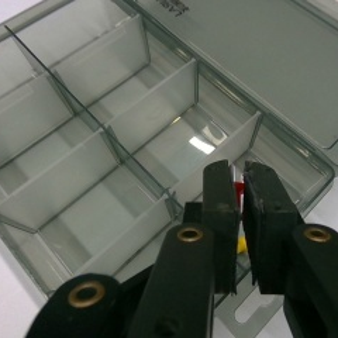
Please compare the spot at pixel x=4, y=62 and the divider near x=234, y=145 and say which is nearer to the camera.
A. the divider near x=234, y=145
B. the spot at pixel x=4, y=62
A
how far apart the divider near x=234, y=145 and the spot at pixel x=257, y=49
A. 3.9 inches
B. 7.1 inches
A
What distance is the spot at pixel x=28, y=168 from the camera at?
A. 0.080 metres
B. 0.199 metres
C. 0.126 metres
B
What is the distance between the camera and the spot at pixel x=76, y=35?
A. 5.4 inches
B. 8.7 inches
B
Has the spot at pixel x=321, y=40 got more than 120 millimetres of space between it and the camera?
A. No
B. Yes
B
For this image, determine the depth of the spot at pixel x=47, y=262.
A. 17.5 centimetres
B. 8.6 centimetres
A
